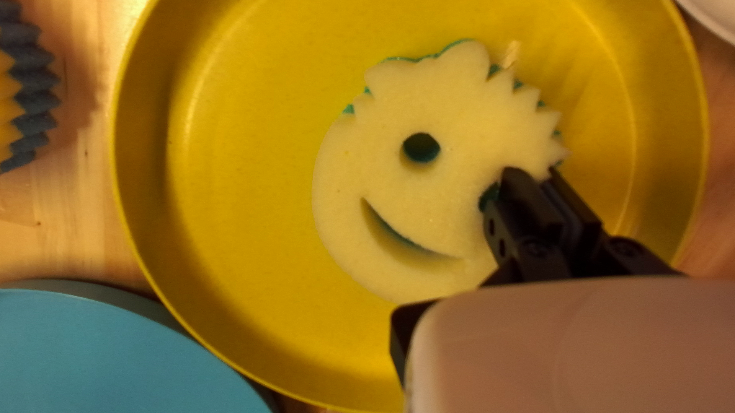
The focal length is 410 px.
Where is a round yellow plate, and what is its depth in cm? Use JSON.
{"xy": [241, 80], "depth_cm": 17.6}
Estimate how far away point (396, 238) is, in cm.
17.3
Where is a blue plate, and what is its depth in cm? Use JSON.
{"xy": [100, 355], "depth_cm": 24.6}
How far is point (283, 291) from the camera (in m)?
0.223
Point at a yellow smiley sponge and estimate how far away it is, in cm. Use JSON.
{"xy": [445, 122], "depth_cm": 14.8}
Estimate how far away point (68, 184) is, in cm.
20.3
